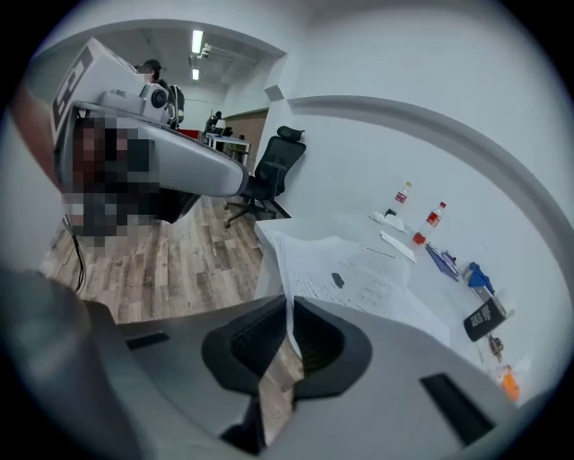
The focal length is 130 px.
Of the pair the spot at [205, 209] and the spot at [268, 251], the one farther out is the spot at [205, 209].
The estimated distance from the spot at [293, 114] to the spot at [195, 283] is 220.1 centimeters.
As for the spot at [195, 283] and the spot at [245, 276], the farther away is the spot at [245, 276].
